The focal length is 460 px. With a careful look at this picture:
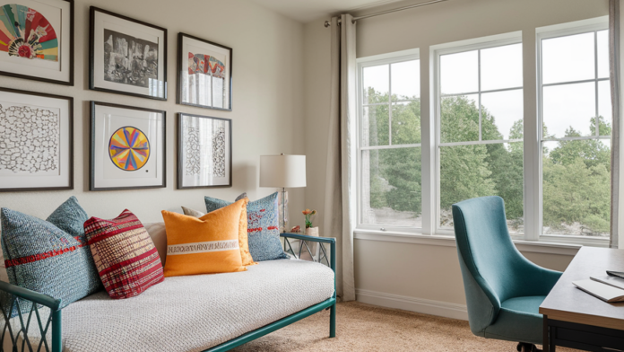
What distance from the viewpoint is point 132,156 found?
10.4 feet

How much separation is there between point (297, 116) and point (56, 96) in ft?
7.72

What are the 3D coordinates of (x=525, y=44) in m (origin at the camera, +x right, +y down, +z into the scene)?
(1.70, -1.04, 3.60)

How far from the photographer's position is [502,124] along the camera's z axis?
3764 mm

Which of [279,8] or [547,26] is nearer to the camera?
[547,26]

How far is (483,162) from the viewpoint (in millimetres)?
3841

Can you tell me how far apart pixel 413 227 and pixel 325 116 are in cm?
141

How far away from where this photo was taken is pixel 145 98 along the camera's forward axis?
10.7 feet

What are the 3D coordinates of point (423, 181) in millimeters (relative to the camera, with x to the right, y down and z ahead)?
(1006, 54, 4077)

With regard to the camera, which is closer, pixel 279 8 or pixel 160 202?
pixel 160 202

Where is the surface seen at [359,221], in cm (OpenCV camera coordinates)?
(47, 45, 451)

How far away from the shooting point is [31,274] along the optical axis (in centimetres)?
212

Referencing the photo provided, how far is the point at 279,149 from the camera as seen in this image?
4460 mm

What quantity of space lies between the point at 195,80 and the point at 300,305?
6.25 ft

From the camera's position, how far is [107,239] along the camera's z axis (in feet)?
8.00

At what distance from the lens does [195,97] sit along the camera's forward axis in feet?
11.9

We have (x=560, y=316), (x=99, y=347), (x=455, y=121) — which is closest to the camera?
(x=560, y=316)

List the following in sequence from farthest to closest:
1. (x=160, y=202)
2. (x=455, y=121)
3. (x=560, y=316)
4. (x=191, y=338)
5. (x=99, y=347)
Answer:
(x=455, y=121) > (x=160, y=202) > (x=191, y=338) > (x=99, y=347) > (x=560, y=316)

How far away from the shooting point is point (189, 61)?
3.57 metres

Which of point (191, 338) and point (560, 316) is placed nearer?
point (560, 316)

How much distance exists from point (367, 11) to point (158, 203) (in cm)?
262

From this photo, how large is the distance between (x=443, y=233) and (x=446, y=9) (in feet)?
6.38

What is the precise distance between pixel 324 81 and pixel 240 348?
268cm
